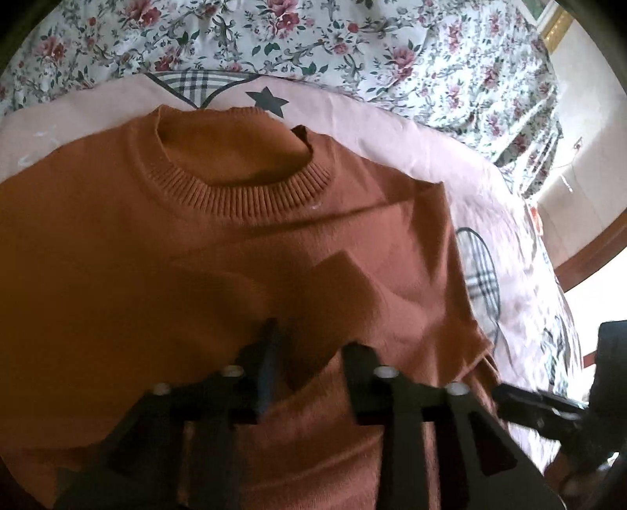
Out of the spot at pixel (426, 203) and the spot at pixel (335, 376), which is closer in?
The spot at pixel (335, 376)
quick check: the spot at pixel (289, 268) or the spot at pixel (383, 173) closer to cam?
The spot at pixel (289, 268)
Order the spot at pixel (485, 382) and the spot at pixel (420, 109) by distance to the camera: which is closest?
The spot at pixel (485, 382)
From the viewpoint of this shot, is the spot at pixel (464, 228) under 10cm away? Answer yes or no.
No
